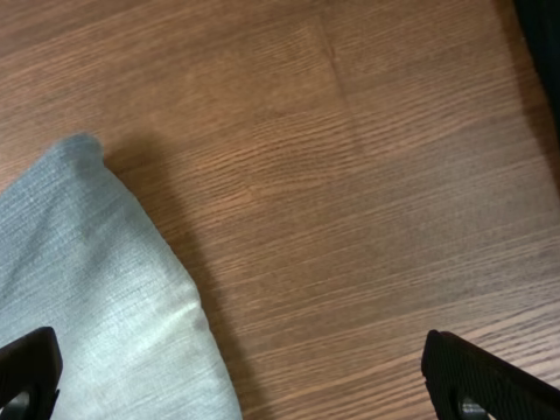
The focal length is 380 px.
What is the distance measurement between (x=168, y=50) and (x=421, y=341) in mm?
245

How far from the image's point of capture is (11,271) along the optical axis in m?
0.19

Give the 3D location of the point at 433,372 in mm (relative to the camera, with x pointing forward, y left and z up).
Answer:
(95, -37, -40)

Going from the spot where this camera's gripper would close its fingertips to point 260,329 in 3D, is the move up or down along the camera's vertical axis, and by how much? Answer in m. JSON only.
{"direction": "down", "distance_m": 0.041}

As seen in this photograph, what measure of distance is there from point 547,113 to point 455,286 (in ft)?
0.40

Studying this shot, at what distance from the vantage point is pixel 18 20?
0.24 metres

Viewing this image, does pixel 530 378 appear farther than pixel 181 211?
No

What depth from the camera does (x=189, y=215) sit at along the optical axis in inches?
9.36

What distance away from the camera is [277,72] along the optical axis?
0.24 meters

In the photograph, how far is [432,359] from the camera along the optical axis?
0.10 meters

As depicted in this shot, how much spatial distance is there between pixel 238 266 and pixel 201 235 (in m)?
0.03

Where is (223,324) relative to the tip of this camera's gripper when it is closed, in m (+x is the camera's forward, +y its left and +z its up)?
(0.142, 0.028, -0.038)

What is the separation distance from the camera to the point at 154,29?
9.45 inches

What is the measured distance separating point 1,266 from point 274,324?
0.16m

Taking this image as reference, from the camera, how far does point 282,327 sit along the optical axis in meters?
0.24

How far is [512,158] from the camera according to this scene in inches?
9.76

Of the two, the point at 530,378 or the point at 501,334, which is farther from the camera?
the point at 501,334

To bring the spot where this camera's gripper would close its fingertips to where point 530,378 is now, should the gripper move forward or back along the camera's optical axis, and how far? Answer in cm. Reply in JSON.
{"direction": "back", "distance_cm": 2.2}

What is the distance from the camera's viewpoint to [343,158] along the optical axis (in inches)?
9.57

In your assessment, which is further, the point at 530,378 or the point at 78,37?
the point at 78,37

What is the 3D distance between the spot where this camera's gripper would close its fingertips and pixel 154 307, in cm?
13.4

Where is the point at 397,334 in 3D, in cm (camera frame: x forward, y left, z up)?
(24.1, -7.2, -7.7)

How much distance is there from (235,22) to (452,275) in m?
0.21

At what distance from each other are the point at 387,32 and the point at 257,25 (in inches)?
3.30

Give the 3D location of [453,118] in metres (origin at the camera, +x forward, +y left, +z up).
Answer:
(0.247, -0.108, 0.058)
